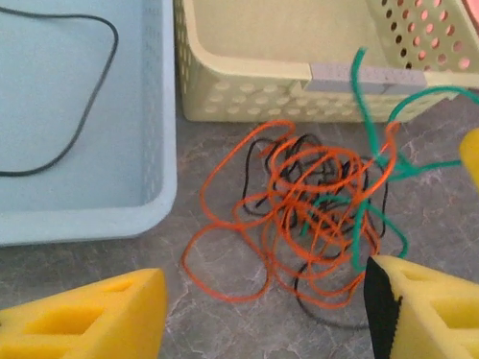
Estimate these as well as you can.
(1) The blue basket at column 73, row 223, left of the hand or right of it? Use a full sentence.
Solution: To center on the blue basket at column 73, row 223, the arm must translate left.
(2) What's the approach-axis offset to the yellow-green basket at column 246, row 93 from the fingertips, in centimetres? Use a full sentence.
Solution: The axial distance from the jaws to the yellow-green basket at column 246, row 93 is 14.8 cm.
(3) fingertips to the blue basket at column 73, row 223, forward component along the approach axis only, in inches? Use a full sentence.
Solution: Moving straight along its axis, the tool tip reaches the level of the blue basket at column 73, row 223 after 1.4 in.
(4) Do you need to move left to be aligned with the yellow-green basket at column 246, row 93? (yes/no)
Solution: yes
